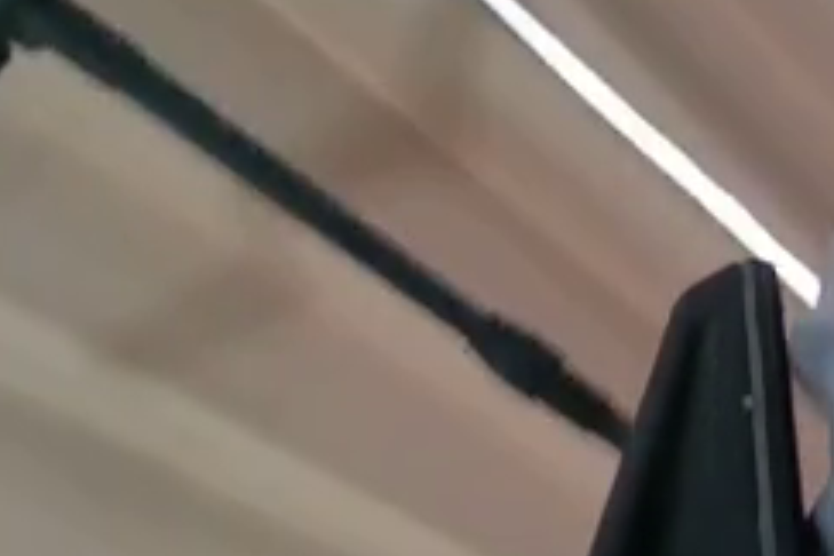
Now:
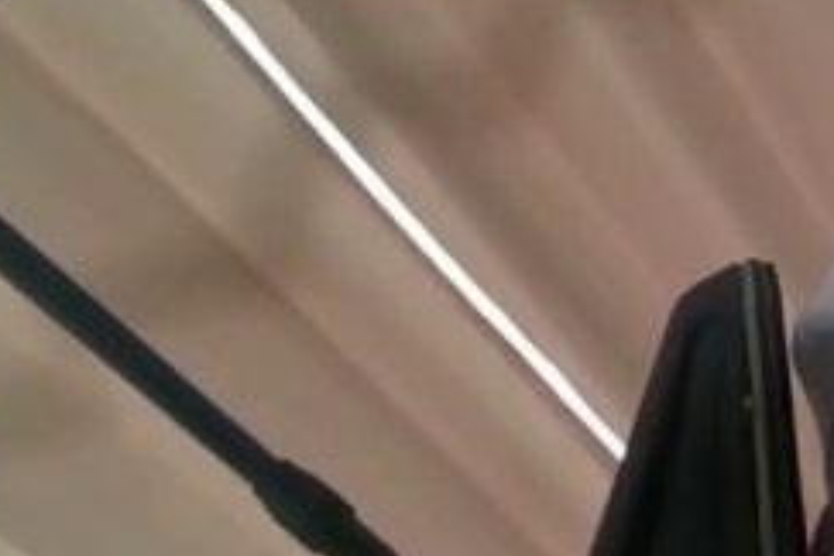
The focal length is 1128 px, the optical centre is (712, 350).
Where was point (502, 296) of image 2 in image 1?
[674, 139]
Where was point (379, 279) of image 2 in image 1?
[550, 134]
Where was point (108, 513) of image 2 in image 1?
[324, 389]
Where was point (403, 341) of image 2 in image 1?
[580, 195]
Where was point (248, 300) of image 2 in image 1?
[427, 169]
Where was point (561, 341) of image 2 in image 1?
[736, 179]
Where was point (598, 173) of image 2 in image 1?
out of view
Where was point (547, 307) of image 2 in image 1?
[720, 145]
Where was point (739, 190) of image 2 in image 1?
out of view
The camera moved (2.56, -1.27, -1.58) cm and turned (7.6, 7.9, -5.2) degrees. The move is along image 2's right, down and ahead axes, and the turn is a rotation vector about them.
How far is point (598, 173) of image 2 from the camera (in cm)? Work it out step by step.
Same point in image 1: out of view, so can't triangulate
Depth: about 87.4 cm
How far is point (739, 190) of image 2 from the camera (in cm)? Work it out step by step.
Same point in image 1: out of view, so can't triangulate
Depth: about 92.8 cm
